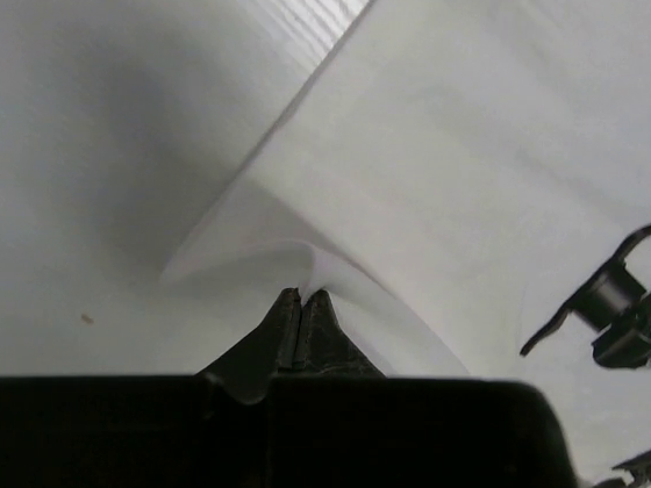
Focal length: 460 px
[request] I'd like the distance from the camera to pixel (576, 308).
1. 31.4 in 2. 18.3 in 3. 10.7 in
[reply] 3
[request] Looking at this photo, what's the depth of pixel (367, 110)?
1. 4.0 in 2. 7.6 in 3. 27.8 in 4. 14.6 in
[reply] 2
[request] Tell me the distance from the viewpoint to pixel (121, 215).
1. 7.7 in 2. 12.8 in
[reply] 1
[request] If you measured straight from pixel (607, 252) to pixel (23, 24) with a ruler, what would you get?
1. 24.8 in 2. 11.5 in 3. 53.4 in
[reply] 2
